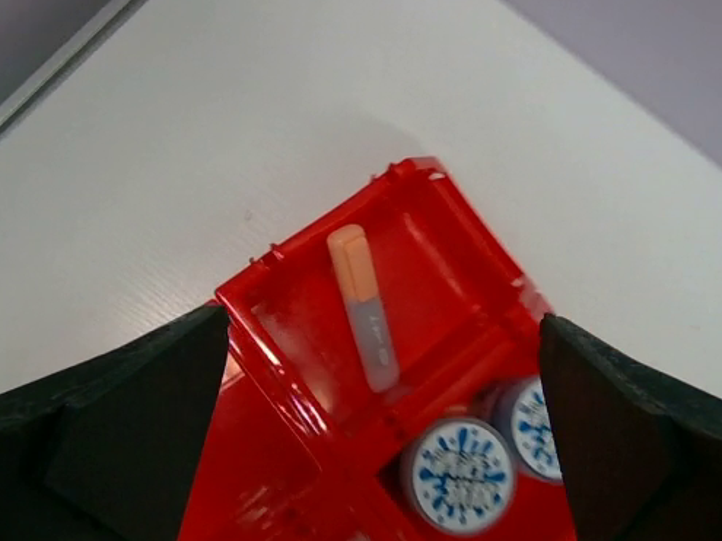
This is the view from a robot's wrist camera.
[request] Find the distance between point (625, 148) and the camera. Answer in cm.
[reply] The camera is separated from point (625, 148) by 46.7 cm.
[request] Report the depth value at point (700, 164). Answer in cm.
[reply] In this image, the depth of point (700, 164) is roughly 47.7 cm.
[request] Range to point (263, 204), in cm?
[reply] Relative to the camera, point (263, 204) sits at a depth of 40.7 cm.
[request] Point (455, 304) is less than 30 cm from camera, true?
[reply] no
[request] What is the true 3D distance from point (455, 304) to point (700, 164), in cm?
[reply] Straight-line distance, point (455, 304) to point (700, 164): 26.5 cm.
